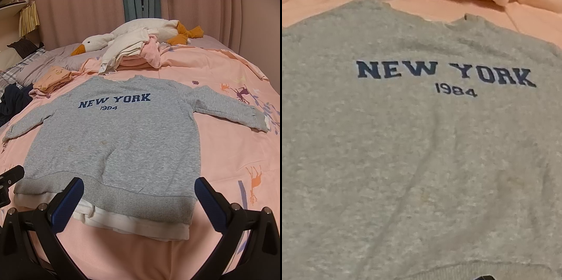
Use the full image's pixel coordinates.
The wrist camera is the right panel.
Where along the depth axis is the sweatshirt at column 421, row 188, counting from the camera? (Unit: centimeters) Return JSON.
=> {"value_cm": 24.7}
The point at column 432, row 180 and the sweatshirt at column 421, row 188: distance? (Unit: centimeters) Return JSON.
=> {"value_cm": 1.3}
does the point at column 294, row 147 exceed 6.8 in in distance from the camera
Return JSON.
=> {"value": true}
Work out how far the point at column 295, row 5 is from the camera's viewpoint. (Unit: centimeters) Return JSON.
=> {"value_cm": 47.2}
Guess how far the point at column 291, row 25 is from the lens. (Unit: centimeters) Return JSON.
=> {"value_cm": 41.5}
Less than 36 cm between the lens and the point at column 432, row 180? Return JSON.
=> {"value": true}
